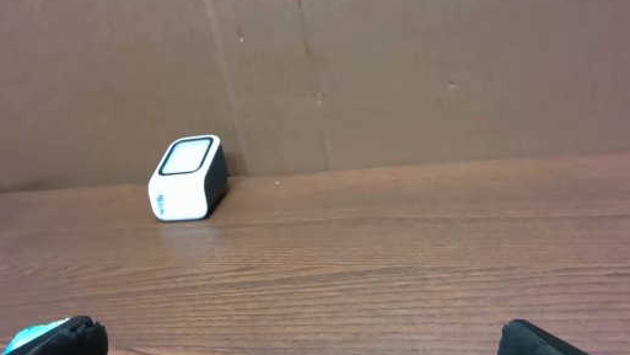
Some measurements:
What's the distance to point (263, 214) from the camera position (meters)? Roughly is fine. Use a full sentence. In this image, the depth of point (263, 214) is roughly 0.55 m.
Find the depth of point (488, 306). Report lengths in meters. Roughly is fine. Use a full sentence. From the lens, point (488, 306) is about 0.33 m away.
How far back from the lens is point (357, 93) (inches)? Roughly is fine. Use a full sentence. From the lens, point (357, 93) is about 23 in away.
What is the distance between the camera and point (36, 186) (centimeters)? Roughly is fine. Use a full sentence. Relative to the camera, point (36, 186) sits at a depth of 85 cm.
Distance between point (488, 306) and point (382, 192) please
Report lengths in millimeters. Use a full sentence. Going straight from point (488, 306) to point (382, 192) covers 244 mm.
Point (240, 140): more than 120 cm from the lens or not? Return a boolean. false
